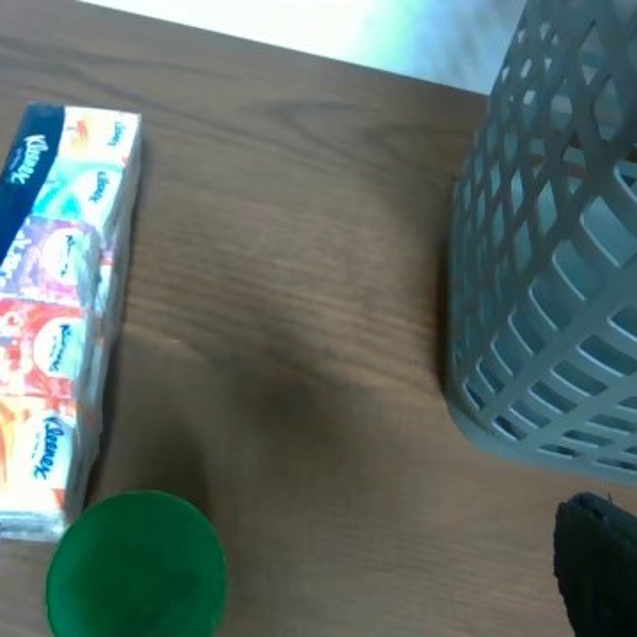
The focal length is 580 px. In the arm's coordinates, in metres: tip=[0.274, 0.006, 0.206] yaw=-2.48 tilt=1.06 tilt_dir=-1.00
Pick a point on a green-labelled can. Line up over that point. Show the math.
Green-labelled can: pixel (137, 572)
Spot straight below the gripper: (211, 620)
Offset right in the picture ~ -0.028 m
Offset up in the picture ~ 0.015 m
Picture right, in the arm's axes = (cos(yaw), sin(yaw)) = (cos(-2.48), sin(-2.48)) = (-0.789, -0.614)
Picture up, in the arm's axes = (-sin(yaw), cos(yaw)) = (0.614, -0.789)
Move = offset right * picture right + offset up * picture up = -0.028 * (-0.789, -0.614) + 0.015 * (0.614, -0.789) = (0.031, 0.005) m
New position = tip + move = (0.274, 0.006) + (0.031, 0.005) = (0.305, 0.011) m
Length of the move = sqrt(0.031**2 + 0.005**2) = 0.031 m
Lined up already (within 0.02 m)? 0.031 >= 0.02, so no
